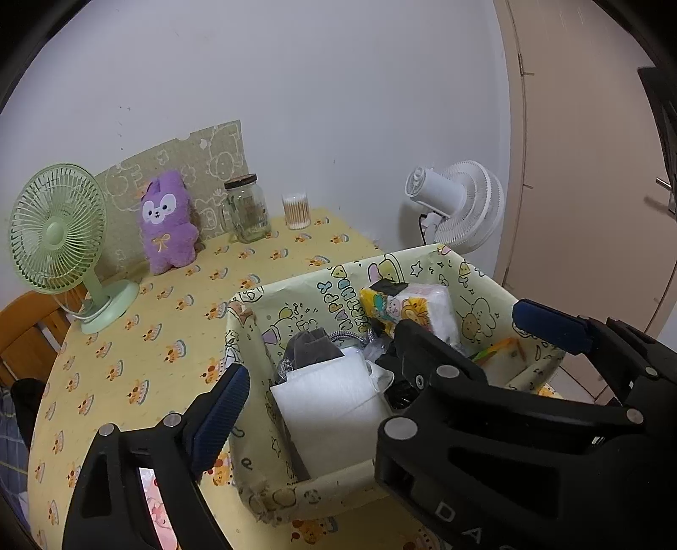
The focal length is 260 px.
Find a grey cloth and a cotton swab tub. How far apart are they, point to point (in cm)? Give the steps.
Grey cloth: at (311, 347), depth ≈ 19.4 cm
Cotton swab tub: at (296, 210), depth ≈ 54.8 cm
Difference across the image ≈ 24.1 cm
Depth difference = 54.8 - 19.4 = 35.4 cm
Total distance = sqrt(difference across the image^2 + depth difference^2) = sqrt(24.1^2 + 35.4^2) = 42.8 cm
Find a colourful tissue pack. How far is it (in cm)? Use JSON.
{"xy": [406, 305], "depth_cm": 17.2}
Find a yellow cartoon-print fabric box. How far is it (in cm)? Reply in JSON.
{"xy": [296, 313], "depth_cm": 21.4}
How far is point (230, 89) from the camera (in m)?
0.430
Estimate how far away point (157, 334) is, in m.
0.320
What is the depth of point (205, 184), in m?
0.533
